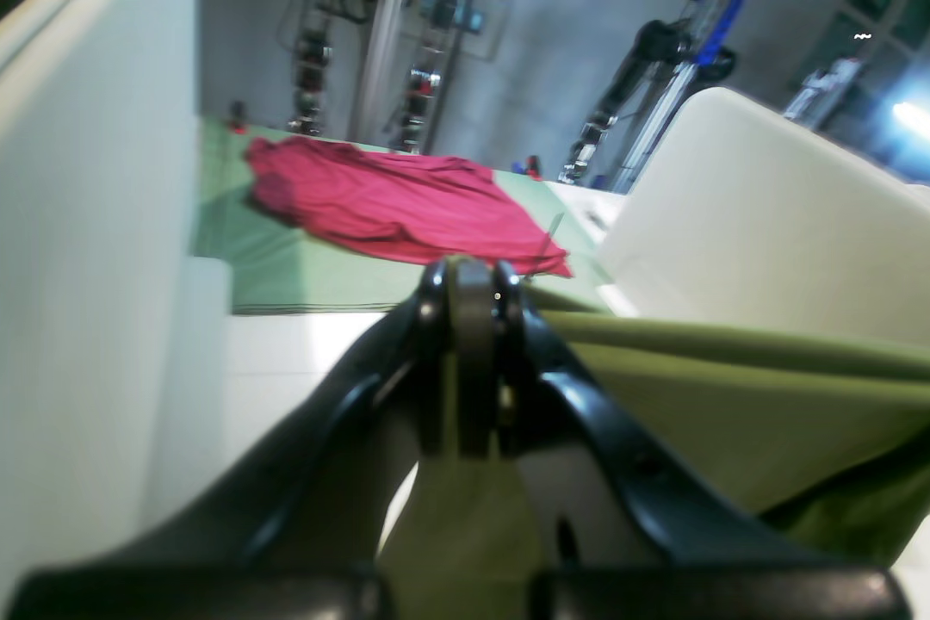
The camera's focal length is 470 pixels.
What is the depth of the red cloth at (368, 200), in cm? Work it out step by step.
Actual span ~ 66.4 cm
Edge pixels: (255, 186), (536, 223)
Span in pixels = sqrt((536 - 255)**2 + (223 - 186)**2) = 283 px
Distance = focal length * actual span / span in pixels = 470 * 66.4 / 283 = 110.3 cm
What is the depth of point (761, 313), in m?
0.832
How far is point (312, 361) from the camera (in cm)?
66.3
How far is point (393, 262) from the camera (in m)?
0.901
